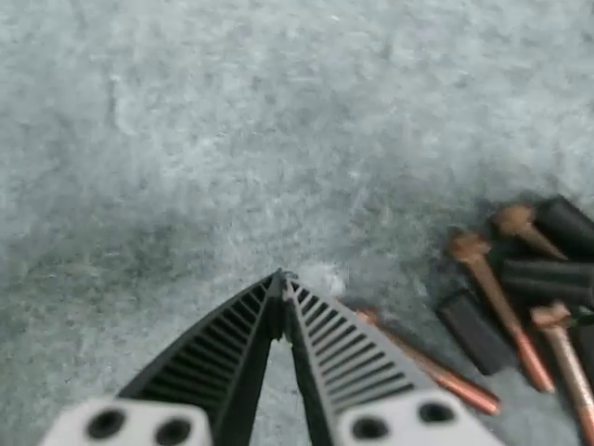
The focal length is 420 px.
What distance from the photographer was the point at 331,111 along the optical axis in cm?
21.9

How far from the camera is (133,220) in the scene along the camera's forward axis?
21.6 cm

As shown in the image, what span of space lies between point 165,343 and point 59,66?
16.7cm

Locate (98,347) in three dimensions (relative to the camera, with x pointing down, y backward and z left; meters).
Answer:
(0.061, -0.205, 0.097)

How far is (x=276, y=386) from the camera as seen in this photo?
19.5 centimetres

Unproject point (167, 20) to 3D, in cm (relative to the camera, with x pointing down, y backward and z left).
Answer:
(-11.4, -23.9, 7.3)

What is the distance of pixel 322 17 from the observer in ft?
0.757

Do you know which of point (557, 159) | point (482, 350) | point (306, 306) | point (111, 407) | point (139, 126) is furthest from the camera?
point (139, 126)

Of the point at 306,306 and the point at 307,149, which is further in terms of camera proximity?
the point at 307,149

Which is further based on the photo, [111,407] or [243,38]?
[243,38]

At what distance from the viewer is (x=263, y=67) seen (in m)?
0.228

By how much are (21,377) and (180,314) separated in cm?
8.4

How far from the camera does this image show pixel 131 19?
24.1 cm

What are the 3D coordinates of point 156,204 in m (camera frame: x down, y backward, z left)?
(-0.009, -0.217, 0.073)

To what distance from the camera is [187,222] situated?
0.214 meters

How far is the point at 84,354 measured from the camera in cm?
20.5

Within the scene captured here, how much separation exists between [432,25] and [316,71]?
2.61 inches

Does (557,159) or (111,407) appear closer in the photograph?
(111,407)

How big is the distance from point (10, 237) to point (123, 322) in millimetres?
79

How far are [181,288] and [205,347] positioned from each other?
113 millimetres

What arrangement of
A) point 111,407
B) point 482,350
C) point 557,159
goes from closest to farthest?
1. point 111,407
2. point 482,350
3. point 557,159

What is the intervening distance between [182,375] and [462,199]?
162 mm

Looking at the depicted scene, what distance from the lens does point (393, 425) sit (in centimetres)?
7.1
